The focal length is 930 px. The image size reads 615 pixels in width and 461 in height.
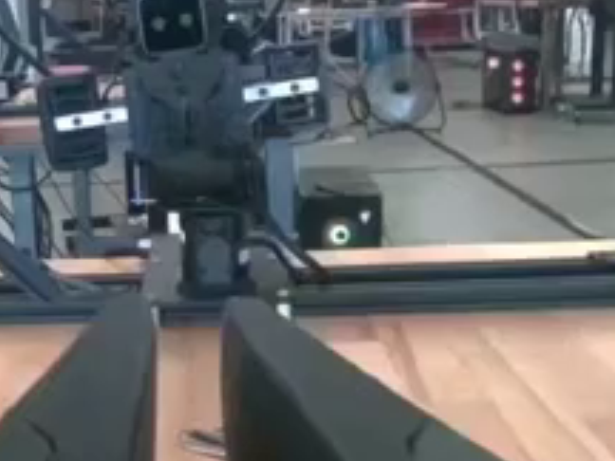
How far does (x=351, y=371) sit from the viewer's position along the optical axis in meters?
0.087

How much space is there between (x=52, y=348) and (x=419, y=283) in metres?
0.337

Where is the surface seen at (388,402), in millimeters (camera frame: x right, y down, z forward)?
(6, 14, 81)

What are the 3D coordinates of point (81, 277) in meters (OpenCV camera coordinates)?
(-0.221, 0.046, 0.883)

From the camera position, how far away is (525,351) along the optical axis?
754mm

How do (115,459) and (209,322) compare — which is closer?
(115,459)

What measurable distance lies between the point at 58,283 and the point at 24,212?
1.593m

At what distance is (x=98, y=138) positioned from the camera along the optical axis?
610 millimetres

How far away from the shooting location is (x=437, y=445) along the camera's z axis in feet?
0.244

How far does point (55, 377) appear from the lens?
0.079 m

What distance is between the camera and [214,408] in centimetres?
63.4

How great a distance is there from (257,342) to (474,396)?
1.955 ft

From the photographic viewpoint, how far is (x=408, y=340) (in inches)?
30.25

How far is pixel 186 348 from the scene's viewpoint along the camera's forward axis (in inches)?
29.14

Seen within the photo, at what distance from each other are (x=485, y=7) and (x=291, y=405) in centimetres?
503.4

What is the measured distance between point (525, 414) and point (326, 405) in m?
0.588

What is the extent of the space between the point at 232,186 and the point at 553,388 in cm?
27.2

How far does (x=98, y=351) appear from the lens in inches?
3.38

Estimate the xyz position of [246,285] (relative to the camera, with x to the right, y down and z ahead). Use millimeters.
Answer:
(-56, 48, 813)
